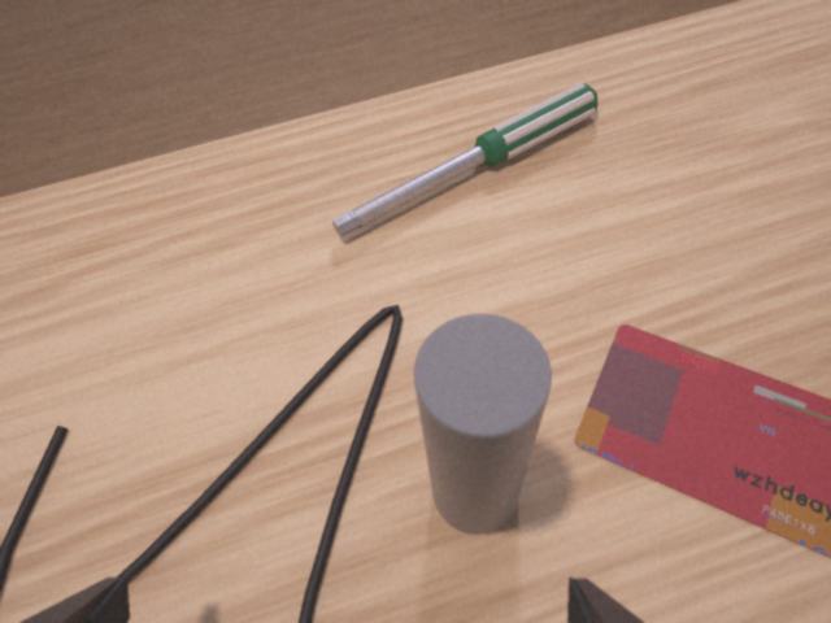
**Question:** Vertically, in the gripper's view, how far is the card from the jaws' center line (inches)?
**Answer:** up: 0.8 inches

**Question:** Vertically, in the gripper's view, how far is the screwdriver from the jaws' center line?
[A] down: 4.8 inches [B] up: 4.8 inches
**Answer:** B

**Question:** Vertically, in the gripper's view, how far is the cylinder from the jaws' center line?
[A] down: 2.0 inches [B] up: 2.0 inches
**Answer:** B

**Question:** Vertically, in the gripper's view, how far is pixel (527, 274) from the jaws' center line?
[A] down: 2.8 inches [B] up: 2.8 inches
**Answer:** B

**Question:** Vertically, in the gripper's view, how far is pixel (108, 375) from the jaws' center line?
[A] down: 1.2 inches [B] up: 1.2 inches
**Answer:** B

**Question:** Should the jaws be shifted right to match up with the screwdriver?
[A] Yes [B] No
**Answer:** A

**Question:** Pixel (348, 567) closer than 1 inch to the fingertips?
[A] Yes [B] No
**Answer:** B

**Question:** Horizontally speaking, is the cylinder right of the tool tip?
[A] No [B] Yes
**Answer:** B

